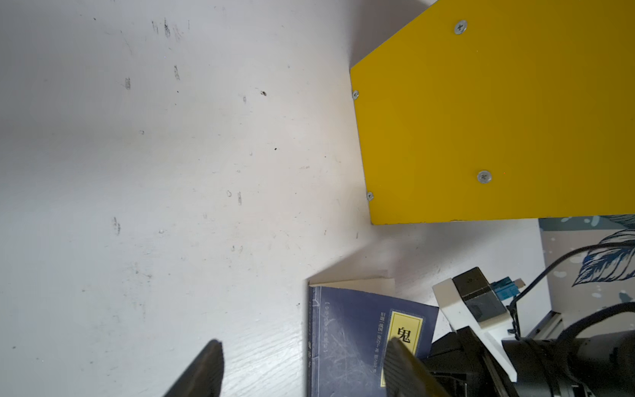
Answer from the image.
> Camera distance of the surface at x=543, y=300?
About 27.3in
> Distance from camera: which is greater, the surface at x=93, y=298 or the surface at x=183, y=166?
The surface at x=183, y=166
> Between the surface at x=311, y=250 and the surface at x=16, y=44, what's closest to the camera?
The surface at x=16, y=44
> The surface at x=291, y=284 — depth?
About 10.6in
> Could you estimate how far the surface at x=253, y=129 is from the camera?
About 10.3in
